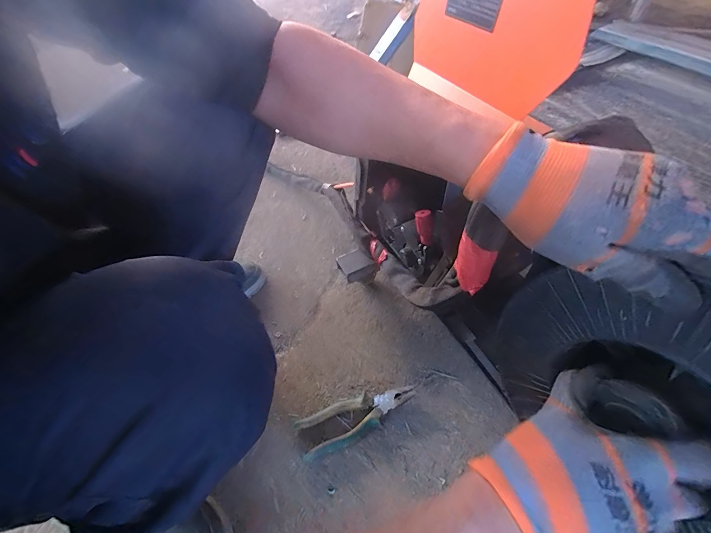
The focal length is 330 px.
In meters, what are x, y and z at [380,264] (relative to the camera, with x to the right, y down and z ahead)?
(0.045, -0.005, 0.613)

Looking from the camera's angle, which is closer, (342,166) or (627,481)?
(627,481)

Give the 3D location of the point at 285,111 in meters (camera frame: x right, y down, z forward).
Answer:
(-0.064, -0.144, 0.308)

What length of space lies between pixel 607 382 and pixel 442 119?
237mm

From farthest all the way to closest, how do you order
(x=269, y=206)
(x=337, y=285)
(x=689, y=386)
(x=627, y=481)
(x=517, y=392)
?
(x=269, y=206), (x=337, y=285), (x=517, y=392), (x=689, y=386), (x=627, y=481)

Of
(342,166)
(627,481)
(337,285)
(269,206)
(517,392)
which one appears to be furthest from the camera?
(342,166)

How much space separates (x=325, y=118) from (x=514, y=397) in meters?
0.352

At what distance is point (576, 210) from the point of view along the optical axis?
19.7 centimetres

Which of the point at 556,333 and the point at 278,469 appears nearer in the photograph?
the point at 556,333

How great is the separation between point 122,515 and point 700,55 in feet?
6.195

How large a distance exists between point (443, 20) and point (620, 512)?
0.473 metres

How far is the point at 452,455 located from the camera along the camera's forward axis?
50.3cm

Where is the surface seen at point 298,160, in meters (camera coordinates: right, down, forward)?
(-0.188, -0.348, 1.093)

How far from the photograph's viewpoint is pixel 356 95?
0.273 meters

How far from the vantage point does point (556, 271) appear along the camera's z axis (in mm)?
274

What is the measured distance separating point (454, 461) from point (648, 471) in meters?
0.330

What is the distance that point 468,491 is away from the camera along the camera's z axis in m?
0.250

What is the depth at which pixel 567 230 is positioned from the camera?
0.205m

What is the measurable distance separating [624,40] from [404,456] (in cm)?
176.2

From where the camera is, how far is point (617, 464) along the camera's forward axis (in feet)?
0.719

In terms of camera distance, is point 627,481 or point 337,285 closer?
point 627,481

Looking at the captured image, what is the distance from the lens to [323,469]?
1.633 feet

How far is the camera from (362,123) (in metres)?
0.278
